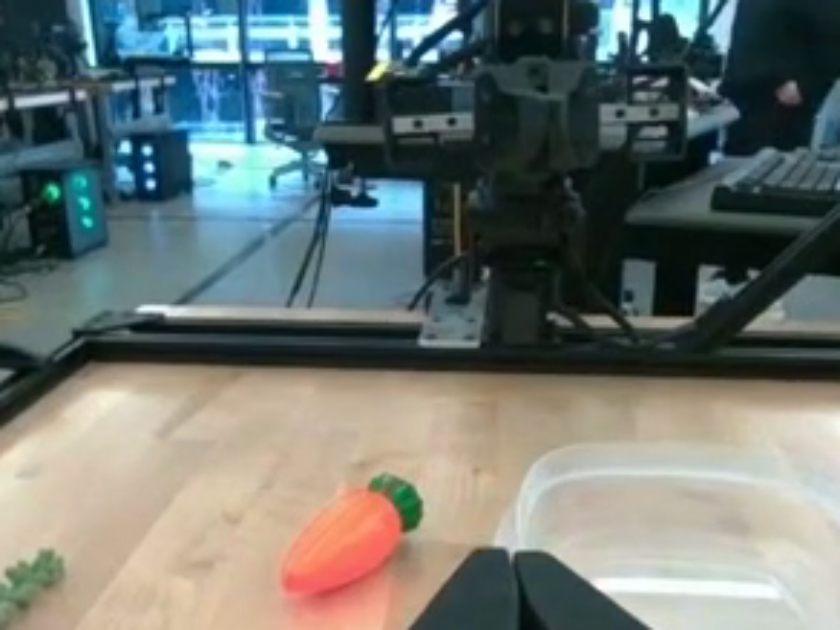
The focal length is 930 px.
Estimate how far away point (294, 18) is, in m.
4.664
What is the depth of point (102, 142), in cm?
492.3
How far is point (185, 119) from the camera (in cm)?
499.5
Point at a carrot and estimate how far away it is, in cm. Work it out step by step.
Position in the image: (343, 548)
Edges: (322, 512), (379, 569)
Size in pixels = √((379 - 322)² + (569 - 512)²) = 81 px
Actual size ≈ 4.0 cm
Distance = focal length · actual size / size in pixels = 930 · 4.0 / 81 = 45.9 cm
